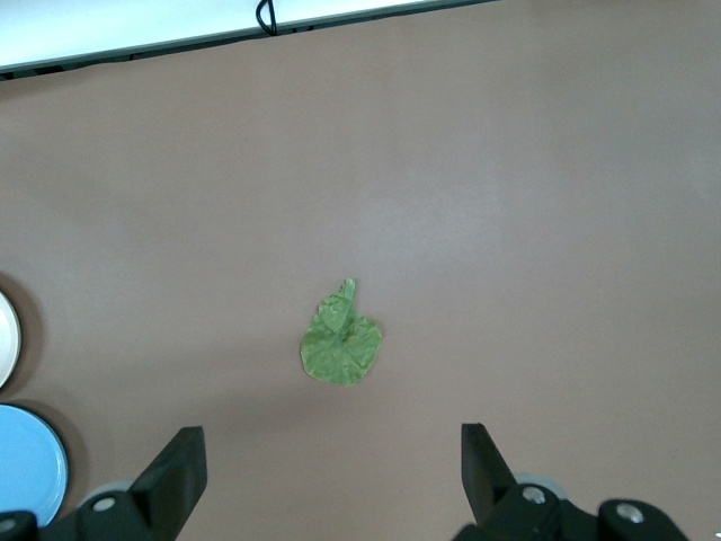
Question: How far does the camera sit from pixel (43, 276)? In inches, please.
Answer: 24.5in.

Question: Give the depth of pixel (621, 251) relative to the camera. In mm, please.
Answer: 626mm.

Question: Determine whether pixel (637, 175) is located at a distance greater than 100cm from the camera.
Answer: No.

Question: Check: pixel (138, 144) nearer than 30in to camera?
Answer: Yes.

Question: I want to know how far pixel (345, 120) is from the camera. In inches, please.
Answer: 24.6in.

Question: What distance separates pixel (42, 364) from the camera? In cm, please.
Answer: 62.3cm.

